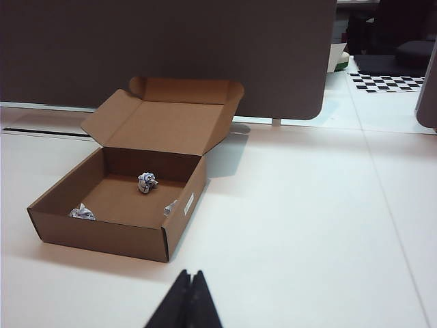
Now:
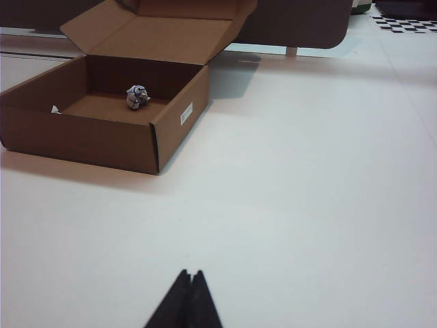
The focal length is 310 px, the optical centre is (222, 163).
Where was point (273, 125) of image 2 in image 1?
[261, 205]
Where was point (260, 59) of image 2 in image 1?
[250, 130]
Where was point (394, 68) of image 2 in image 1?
[365, 136]
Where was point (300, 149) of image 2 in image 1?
[283, 230]
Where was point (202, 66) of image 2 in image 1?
[200, 157]
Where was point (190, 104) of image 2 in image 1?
[192, 194]
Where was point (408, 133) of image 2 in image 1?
[372, 209]
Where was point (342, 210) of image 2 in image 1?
[315, 291]
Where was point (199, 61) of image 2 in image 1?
[198, 151]
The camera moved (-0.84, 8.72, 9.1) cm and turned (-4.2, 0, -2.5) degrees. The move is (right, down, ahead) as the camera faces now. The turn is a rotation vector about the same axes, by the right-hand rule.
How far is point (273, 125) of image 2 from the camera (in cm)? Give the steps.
In image 1: (261, 205)
Lens distortion: small
With the camera's turn undone = (261, 205) rotated by (4.2, 0, 2.5) degrees = (259, 184)
Parallax in y = 184 - 125 = 59 px
Pixels from centre = 184 - 163 = 21 px
Depth = (focal length * move down - pixels from centre * move ahead) / parallax = (310 * 8.72 - 21 * 9.1) / 59 = (2703.2 - 191.1) / 59 = 2512.1 / 59 = 42.6 cm
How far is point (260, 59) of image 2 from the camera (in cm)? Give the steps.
In image 1: (250, 130)
Lens distortion: small
With the camera's turn undone = (250, 130) rotated by (4.2, 0, 2.5) degrees = (252, 108)
Parallax in y = 108 - 59 = 49 px
Pixels from centre = 108 - 163 = -55 px
Depth = (focal length * move down - pixels from centre * move ahead) / parallax = (310 * 8.72 - (-55) * 9.1) / 49 = (2703.2 - (-500.5)) / 49 = 3203.7 / 49 = 65.4 cm
